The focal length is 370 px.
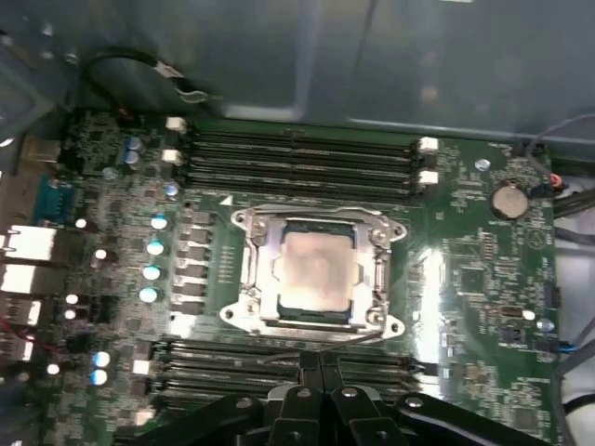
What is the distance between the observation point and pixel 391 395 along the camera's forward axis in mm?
198

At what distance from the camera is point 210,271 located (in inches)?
8.36

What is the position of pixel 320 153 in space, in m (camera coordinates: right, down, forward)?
(0.015, -0.045, 0.224)

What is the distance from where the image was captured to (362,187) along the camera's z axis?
8.78 inches

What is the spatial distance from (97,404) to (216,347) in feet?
0.232

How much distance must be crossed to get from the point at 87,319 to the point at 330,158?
164 millimetres

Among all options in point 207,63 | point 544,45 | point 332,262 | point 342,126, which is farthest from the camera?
point 342,126

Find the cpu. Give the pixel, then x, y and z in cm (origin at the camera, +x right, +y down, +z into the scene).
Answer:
[315,269], at (1.1, 2.4, 20.6)

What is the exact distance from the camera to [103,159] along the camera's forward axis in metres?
0.224

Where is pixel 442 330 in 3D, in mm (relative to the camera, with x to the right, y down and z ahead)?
(84, 59, 209)

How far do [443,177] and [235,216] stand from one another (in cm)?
12.9

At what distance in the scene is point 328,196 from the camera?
0.220 m

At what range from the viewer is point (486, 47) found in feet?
0.507

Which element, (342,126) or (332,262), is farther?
(342,126)

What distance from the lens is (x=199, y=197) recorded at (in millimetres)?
221

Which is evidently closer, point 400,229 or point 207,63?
point 207,63

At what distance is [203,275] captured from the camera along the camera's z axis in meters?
0.208

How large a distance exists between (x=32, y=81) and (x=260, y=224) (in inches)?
5.00
